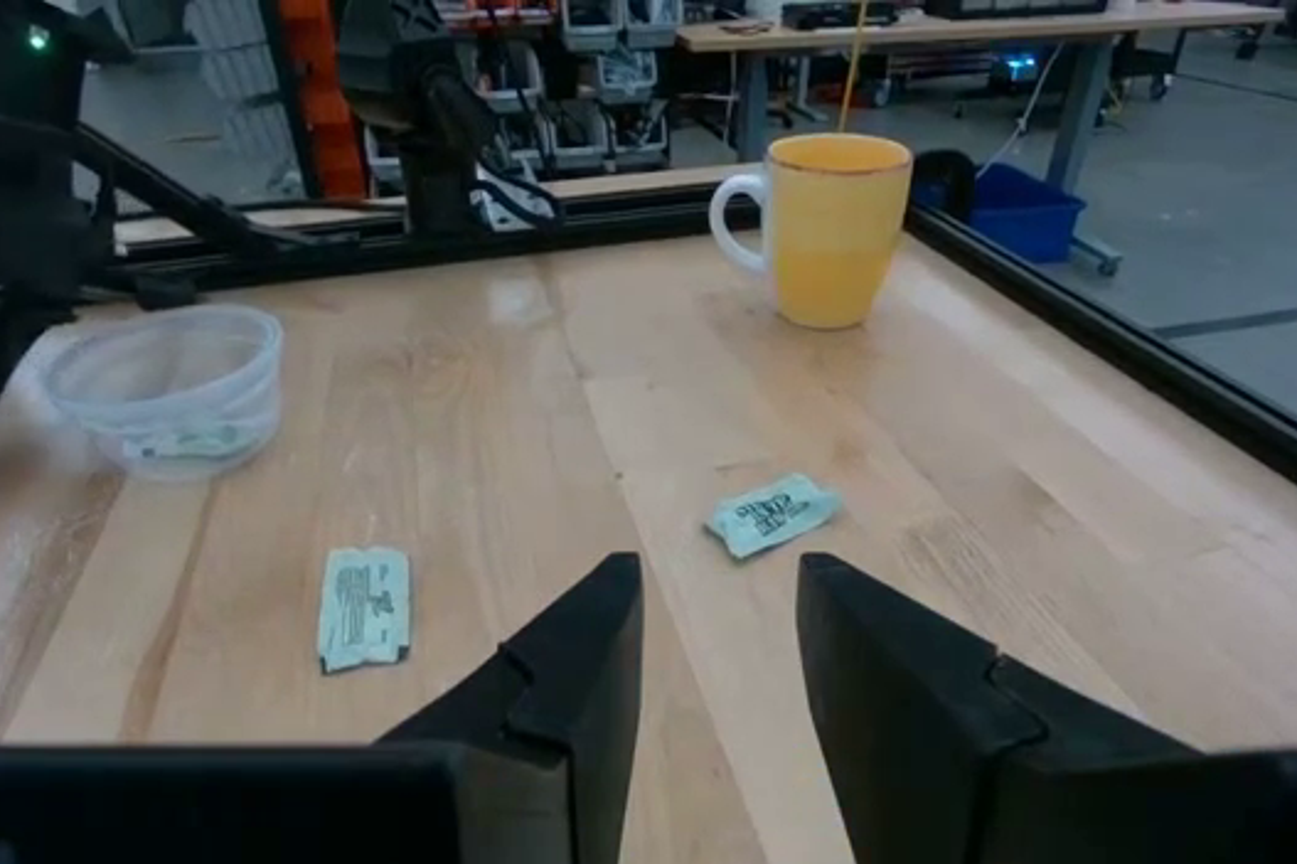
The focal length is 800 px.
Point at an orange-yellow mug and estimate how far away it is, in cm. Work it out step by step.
Location: (828, 193)
Edges: (786, 317), (821, 136)
Apparent size = sqrt((821 - 786)^2 + (317 - 136)^2) = 184 px
Real size ≈ 11.1 cm
Distance = focal length * real size / apparent size = 800 * 11.1 / 184 = 48.3 cm
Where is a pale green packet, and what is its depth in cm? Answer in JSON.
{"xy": [769, 515], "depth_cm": 34.5}
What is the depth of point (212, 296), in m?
0.559
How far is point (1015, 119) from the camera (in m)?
3.647
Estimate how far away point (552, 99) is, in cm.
205.3
